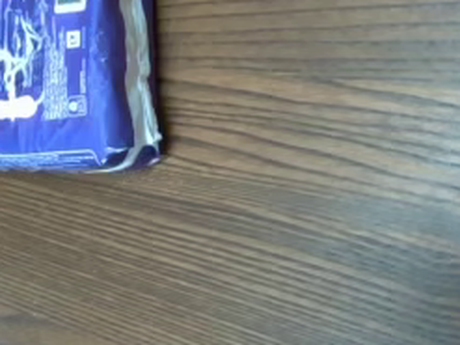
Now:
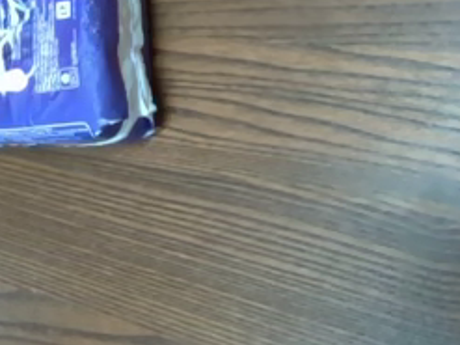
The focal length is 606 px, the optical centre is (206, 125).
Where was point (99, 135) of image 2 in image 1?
[105, 162]
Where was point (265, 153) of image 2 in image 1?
[268, 184]
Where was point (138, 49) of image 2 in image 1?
[145, 78]
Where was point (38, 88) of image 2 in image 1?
[46, 115]
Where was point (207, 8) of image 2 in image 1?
[213, 39]
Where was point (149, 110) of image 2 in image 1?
[155, 139]
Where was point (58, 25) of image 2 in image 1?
[68, 54]
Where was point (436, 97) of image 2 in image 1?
[438, 133]
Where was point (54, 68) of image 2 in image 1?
[63, 95]
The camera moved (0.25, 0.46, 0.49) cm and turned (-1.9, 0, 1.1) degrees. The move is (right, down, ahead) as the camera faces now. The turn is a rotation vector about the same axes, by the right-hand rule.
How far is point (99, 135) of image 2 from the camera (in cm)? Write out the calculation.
Same point in image 1: (105, 162)
Lens distortion: small
Corrected for the turn = (105, 162) rotated by (1.9, 0, -1.1) degrees = (106, 144)
Disparity in y = 144 − 135 = 9 px, too small to triangulate
Depth ≈ 30.0 cm
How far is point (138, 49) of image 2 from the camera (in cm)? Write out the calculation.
Same point in image 1: (145, 78)
Lens distortion: small
Corrected for the turn = (145, 78) rotated by (1.9, 0, -1.1) degrees = (144, 59)
Disparity in y = 59 − 49 = 10 px
Pixels from centre = 59 − 125 = -66 px
Depth = (focal length × move down − pixels from centre × move ahead) / disparity = (606 × 0.46 − (-66) × 0.49) / 10 = (278.76 − (-32.34)) / 10 = 311.1 / 10 = 31.1 cm
